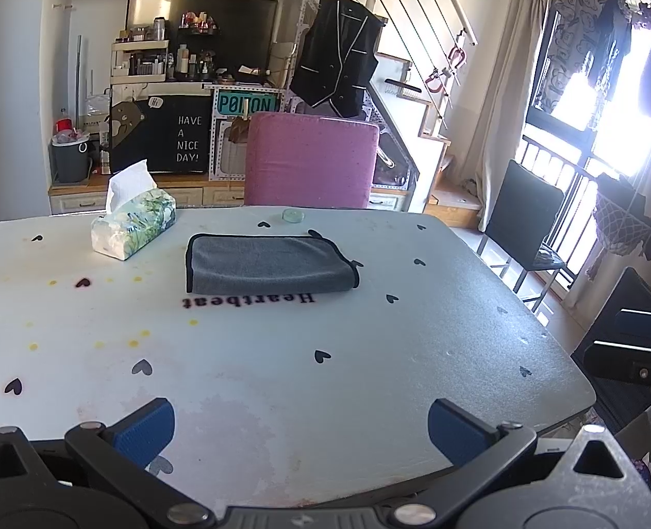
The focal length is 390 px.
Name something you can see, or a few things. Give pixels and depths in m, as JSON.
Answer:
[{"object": "towel", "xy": [269, 264], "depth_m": 0.701}, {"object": "tissue box", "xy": [133, 224], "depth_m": 0.636}]

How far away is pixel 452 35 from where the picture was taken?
2115 mm

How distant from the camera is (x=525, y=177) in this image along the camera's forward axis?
69.24 inches

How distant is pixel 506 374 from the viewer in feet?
1.924

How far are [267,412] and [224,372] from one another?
0.085 m

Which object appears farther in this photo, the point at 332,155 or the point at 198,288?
the point at 332,155

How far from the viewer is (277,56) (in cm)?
220.4

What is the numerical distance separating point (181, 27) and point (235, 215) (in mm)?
1661

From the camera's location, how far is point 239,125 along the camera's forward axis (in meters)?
2.076

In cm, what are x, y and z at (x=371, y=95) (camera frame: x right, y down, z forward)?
(29.3, -105.1, 221.4)

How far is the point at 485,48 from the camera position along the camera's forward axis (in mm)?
2631

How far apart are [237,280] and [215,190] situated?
178.6cm

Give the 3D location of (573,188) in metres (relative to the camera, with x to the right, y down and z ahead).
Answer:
(1.873, -0.624, 2.430)

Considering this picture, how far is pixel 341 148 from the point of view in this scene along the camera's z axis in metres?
2.141

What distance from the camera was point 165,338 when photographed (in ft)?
1.673

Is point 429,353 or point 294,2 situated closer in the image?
point 429,353

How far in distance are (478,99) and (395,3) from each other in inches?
52.91

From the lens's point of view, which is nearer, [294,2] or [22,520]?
[22,520]
